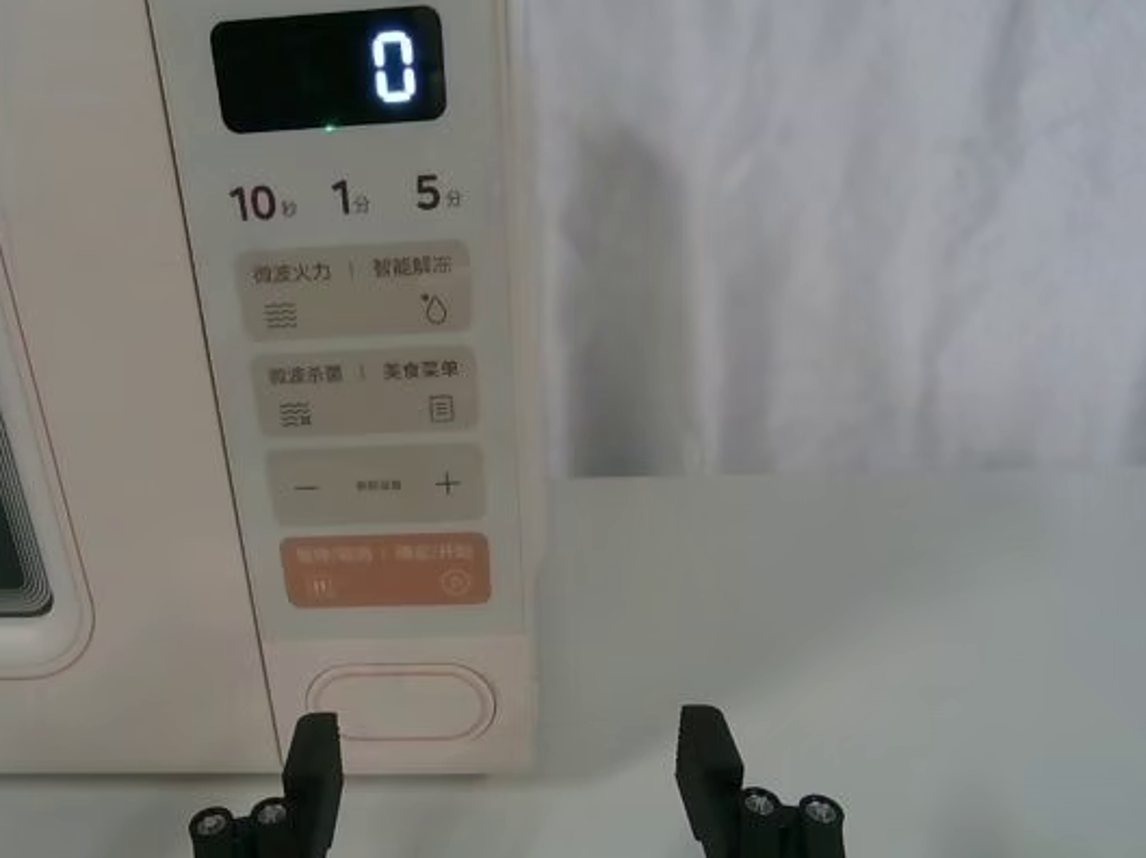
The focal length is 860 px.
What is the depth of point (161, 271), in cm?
21.4
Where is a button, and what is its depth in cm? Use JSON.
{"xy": [386, 700], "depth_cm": 26.0}
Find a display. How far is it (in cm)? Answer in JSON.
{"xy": [328, 72], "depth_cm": 19.4}
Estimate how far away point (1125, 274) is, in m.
0.514
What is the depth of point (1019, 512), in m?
0.435
